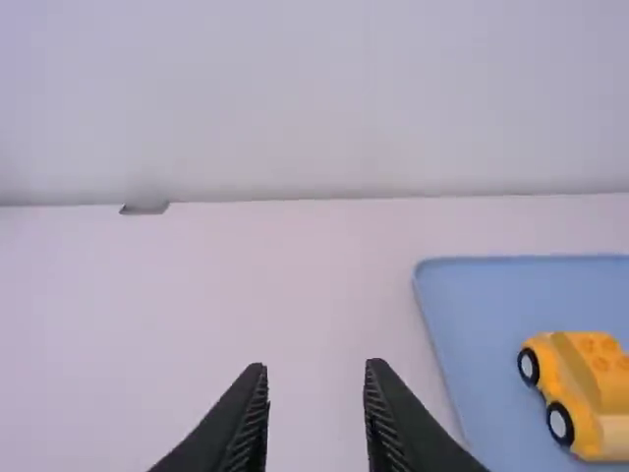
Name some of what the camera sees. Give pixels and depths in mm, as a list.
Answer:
- yellow car [590, 394]: 259 mm

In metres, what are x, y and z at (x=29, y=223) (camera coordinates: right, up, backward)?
(-0.396, 0.023, -0.529)

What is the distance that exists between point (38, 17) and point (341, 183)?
16.87 inches

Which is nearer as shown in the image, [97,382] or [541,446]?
[541,446]

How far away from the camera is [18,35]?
462mm

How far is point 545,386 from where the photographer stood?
11.51 inches

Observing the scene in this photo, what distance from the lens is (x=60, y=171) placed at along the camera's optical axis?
1.854 ft

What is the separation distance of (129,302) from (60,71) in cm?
32.0

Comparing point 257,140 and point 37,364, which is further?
point 257,140

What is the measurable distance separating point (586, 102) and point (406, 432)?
619 millimetres

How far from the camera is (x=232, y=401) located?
0.239 ft

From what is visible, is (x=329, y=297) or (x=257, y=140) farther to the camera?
(x=257, y=140)

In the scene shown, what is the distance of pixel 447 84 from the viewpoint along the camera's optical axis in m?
0.507

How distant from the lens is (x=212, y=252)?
473 millimetres

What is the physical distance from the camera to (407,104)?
522mm

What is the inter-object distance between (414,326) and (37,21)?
553 mm

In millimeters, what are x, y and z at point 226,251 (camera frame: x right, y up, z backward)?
(-110, -13, -475)

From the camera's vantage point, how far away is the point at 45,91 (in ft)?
1.644
